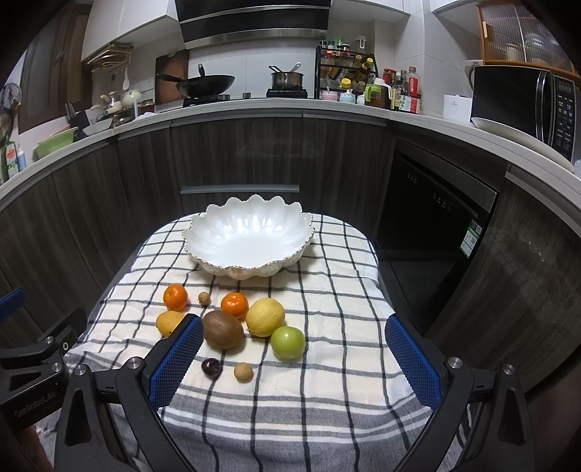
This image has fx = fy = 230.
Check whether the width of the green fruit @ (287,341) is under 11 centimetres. Yes.
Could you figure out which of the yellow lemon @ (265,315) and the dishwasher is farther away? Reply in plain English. the dishwasher
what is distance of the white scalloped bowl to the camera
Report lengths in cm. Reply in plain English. Estimated at 53.7 centimetres.
